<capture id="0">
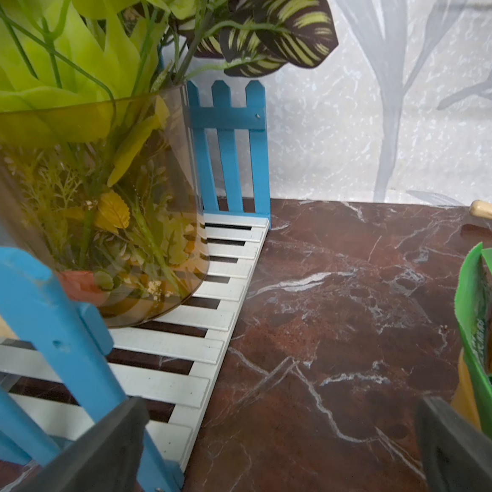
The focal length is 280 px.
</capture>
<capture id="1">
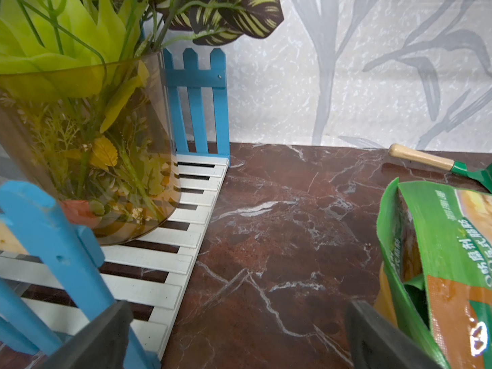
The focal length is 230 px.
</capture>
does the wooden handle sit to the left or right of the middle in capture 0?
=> Right
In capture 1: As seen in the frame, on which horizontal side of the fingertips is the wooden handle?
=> Right
